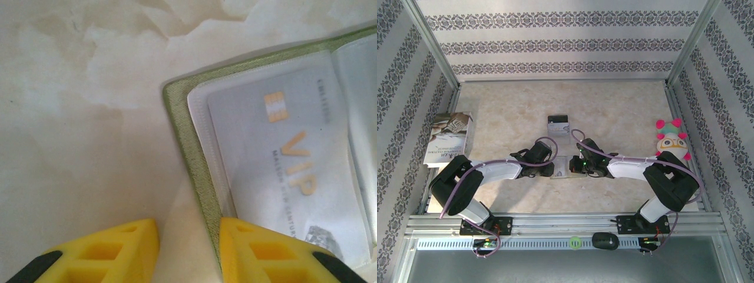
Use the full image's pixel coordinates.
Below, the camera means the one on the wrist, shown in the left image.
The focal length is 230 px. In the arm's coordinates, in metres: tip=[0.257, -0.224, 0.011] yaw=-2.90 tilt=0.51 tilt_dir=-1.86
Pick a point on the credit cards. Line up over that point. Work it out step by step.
Credit cards: pixel (288, 159)
Spot straight below the gripper: (185, 226)
Offset right in the image ≈ 0.044 m
Offset up in the image ≈ 0.027 m
Image right, in the arm's axes = (cos(yaw), sin(yaw)) = (cos(-2.90), sin(-2.90)) = (-0.971, -0.239)
Image up, in the arm's axes = (-sin(yaw), cos(yaw)) = (0.239, -0.971)
Move = offset right * image right + offset up * image up = 0.044 * (-0.971, -0.239) + 0.027 * (0.239, -0.971) = (-0.036, -0.037) m
Goal = tip + move = (0.257, -0.224) + (-0.036, -0.037) = (0.221, -0.261) m
Distance to move = sqrt((-0.036)^2 + (-0.037)^2) = 0.052 m
Lined up to begin with (within 0.02 m)? 0.052 >= 0.02, so no
